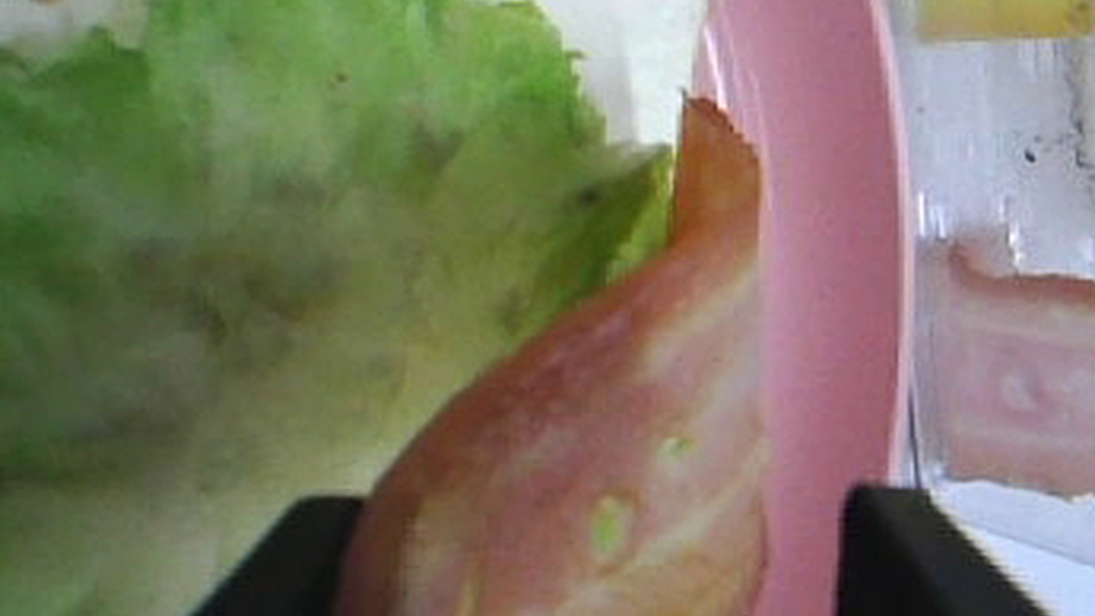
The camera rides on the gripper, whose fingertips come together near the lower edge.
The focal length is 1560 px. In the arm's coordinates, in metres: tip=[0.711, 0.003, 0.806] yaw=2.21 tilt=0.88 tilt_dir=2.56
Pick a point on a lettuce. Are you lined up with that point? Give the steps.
Lettuce: at (185, 252)
Spot straight below the gripper: (221, 481)
Offset right in the picture ~ -0.004 m
Offset up in the picture ~ 0.023 m
Picture right, in the arm's axes = (cos(yaw), sin(yaw)) = (cos(2.21), sin(2.21)) = (-0.597, 0.803)
Picture up, in the arm's axes = (-sin(yaw), cos(yaw)) = (-0.803, -0.597)
Move = offset right * picture right + offset up * picture up = -0.004 * (-0.597, 0.803) + 0.023 * (-0.803, -0.597) = (-0.016, -0.017) m
Target = tip + move = (0.711, 0.003) + (-0.016, -0.017) = (0.695, -0.014) m
Length of the move = sqrt((-0.016)**2 + (-0.017)**2) = 0.023 m
Lined up (within 0.02 m)? 0.023 >= 0.02, so no
